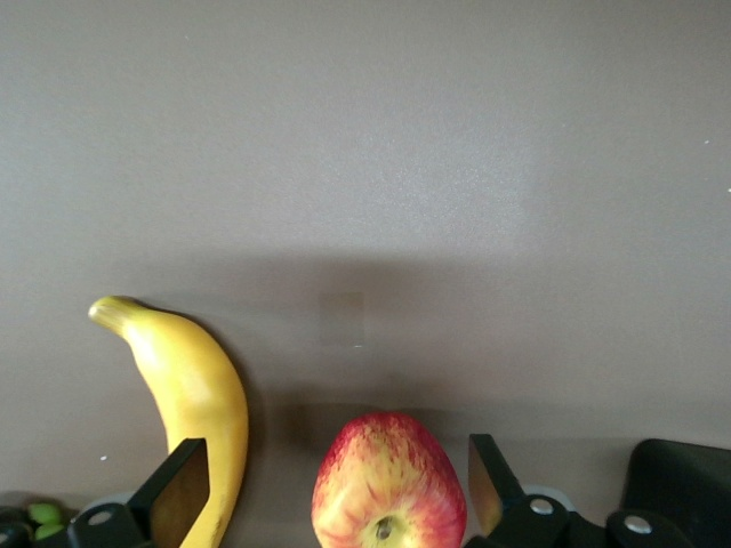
Looking at this photo, what's the depth of the surface at <248, 387>? Use centimetres.
Answer: ~24.2 cm
Need to know if the surface at <45, 307> is further from the camera than the surface at <392, 456>. Return a boolean.
Answer: true
So how far away from us is the surface at <205, 492> in this picture? Use centimetres.
Answer: ~14.7 cm
